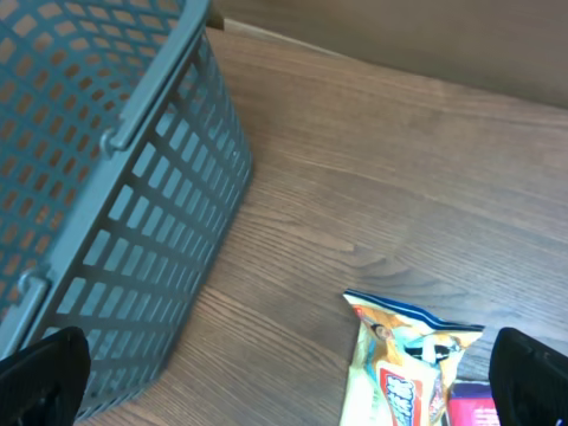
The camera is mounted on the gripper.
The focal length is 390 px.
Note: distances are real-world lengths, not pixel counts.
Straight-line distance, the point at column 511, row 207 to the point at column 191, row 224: 35.7 cm.
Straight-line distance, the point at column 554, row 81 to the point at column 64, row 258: 52.4 cm.
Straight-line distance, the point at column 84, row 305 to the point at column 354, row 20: 47.7 cm.
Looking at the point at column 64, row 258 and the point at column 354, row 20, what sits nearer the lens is the point at column 64, row 258.
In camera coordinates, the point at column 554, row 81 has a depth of 44.1 cm.
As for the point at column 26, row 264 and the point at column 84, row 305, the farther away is the point at column 26, row 264.
